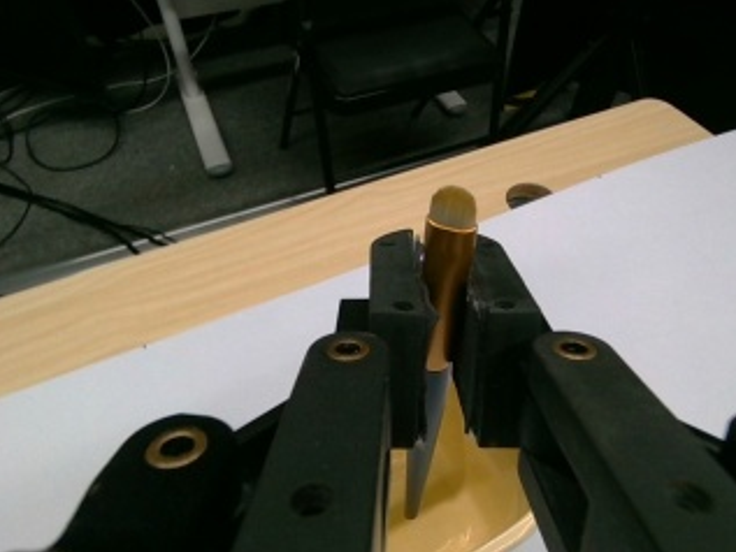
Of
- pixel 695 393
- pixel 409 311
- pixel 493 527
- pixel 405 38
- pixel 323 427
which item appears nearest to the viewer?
pixel 323 427

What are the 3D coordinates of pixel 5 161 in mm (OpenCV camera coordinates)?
(-1003, -319, 1455)

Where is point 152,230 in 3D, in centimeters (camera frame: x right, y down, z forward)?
(-54.0, -11.4, 130.1)

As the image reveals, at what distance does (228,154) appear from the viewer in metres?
1.47

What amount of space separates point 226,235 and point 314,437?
405mm

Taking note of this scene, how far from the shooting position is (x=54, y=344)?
38.0 centimetres

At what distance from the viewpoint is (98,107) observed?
1606 millimetres

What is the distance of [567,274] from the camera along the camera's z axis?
1.262ft

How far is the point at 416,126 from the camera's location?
1523 mm

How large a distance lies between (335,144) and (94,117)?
756 millimetres

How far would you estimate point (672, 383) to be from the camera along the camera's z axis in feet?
1.08

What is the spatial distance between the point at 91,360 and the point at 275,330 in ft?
0.44

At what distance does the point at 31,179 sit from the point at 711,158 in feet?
5.14

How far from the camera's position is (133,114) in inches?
62.44

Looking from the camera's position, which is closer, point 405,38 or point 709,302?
point 709,302

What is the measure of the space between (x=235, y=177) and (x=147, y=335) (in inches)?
43.26

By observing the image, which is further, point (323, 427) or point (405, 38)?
point (405, 38)

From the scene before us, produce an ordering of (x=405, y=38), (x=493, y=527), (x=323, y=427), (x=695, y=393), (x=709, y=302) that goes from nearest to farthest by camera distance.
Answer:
(x=323, y=427) → (x=493, y=527) → (x=695, y=393) → (x=709, y=302) → (x=405, y=38)

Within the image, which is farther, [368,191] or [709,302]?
[368,191]

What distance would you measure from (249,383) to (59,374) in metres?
0.14

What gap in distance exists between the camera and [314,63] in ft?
3.31

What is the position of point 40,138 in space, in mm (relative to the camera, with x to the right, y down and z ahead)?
(-950, -402, 1519)

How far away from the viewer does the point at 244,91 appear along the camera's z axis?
5.473 feet
